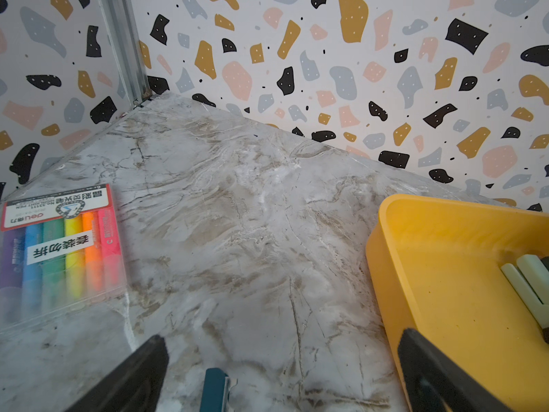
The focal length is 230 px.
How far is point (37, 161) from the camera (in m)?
0.331
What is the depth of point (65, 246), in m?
0.219
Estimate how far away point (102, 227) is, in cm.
23.8
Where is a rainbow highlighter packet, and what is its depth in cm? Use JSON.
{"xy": [60, 242], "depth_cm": 22.0}
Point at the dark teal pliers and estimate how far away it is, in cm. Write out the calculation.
Position in the image: (214, 388)
Edge pixels: (203, 389), (229, 393)
Span in the image = √((229 − 203)² + (393 − 389)²) = 26 px
Actual span ≈ 1.9 cm
Depth = focal length × actual span / span in the image = 230 × 1.9 / 26 = 16.8 cm
